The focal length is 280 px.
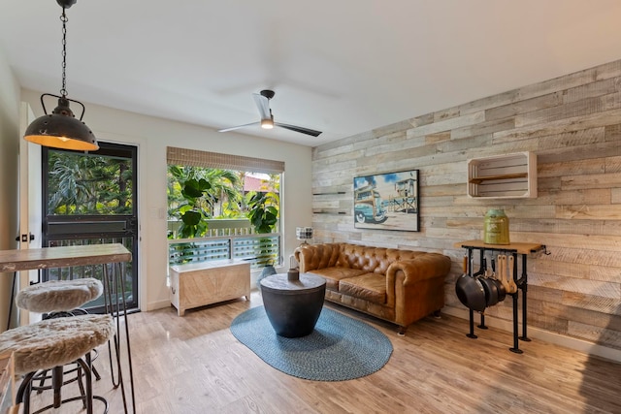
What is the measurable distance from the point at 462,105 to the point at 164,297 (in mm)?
4493

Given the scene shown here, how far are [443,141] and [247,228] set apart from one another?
128 inches

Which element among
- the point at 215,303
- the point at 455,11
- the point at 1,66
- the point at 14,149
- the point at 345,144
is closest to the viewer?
the point at 455,11

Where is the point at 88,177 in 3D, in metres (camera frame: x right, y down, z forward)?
(-2.70, -0.36, 3.47)

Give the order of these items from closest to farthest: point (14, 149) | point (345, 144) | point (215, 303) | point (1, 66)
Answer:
point (1, 66) < point (14, 149) < point (215, 303) < point (345, 144)

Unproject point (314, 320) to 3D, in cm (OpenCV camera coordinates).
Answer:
(5, 117, 294)

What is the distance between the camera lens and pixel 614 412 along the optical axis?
1.82 metres

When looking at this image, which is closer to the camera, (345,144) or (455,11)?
(455,11)

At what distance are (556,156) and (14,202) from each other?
5.13m

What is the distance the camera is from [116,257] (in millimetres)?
1441

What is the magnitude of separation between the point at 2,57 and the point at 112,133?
128 cm

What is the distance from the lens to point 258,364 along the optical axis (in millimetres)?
2416

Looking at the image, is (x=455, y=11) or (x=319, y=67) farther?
(x=319, y=67)

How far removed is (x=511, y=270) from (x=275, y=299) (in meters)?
2.47

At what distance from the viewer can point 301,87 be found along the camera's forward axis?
9.52ft

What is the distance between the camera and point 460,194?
339 cm

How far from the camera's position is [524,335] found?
9.20ft

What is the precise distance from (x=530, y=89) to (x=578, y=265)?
1.76 metres

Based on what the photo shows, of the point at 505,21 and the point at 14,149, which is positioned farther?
the point at 14,149

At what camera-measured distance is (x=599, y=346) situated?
8.21ft

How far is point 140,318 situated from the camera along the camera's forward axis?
343 cm

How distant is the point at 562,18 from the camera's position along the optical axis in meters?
1.91

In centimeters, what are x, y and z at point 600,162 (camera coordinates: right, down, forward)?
(257, -40, 252)
